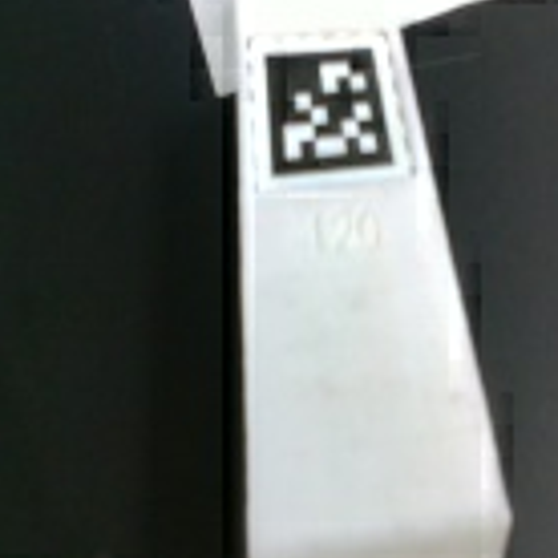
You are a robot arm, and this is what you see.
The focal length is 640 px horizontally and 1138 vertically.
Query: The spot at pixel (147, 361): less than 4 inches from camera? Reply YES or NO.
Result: NO
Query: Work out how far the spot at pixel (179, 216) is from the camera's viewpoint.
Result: 5.7 inches
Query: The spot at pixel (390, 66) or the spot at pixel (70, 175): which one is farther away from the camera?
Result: The spot at pixel (70, 175)
